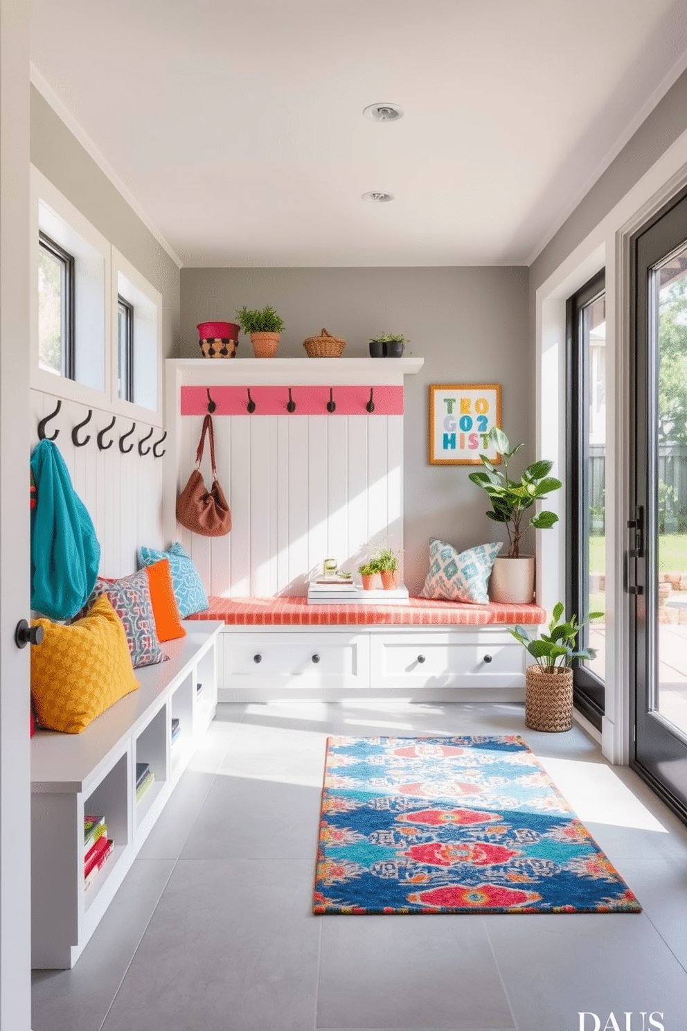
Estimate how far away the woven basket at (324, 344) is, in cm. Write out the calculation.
Edge pixels: (302, 343), (346, 343)
True size ~ 25.9 cm
Apparent size = 346 - 302 = 44 px
Focal length ~ 790 px
Distance from the camera = focal length * true size / apparent size = 790 * 25.9 / 44 = 465.0 cm
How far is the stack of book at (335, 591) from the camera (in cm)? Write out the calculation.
Edge pixels: (307, 592), (356, 588)
True size ~ 28.6 cm
Apparent size = sqrt((356 - 307)**2 + (592 - 588)**2) = 49 px
Distance from the camera = focal length * true size / apparent size = 790 * 28.6 / 49 = 461.1 cm
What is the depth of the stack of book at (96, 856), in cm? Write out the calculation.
Edge pixels: (88, 815), (87, 889)
True size ~ 21.0 cm
Apparent size = sqrt((88 - 87)**2 + (889 - 815)**2) = 74 px
Distance from the camera = focal length * true size / apparent size = 790 * 21.0 / 74 = 224.2 cm
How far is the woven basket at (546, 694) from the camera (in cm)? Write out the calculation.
Edge pixels: (538, 665), (538, 731)
True size ~ 32.0 cm
Apparent size = 731 - 665 = 66 px
Distance from the camera = focal length * true size / apparent size = 790 * 32.0 / 66 = 383.0 cm
